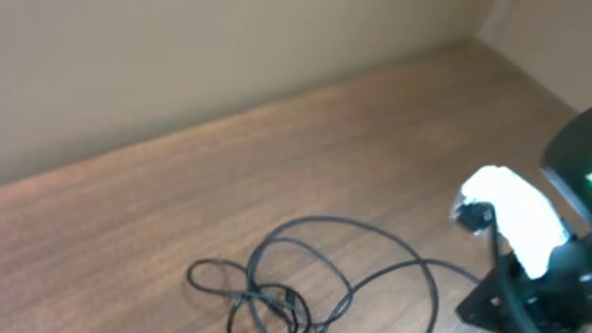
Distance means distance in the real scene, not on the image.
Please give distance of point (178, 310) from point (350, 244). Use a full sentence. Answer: Point (178, 310) and point (350, 244) sit about 0.194 m from each other.
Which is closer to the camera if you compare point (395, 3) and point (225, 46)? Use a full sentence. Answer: For point (395, 3) versus point (225, 46), closer to the camera is point (225, 46).
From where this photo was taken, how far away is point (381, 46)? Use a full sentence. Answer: The depth of point (381, 46) is 0.816 m.
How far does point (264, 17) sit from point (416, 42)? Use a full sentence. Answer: A straight line from point (416, 42) to point (264, 17) would be 0.366 m long.
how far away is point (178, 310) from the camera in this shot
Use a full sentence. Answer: From the viewpoint of this photo, point (178, 310) is 0.463 m away.
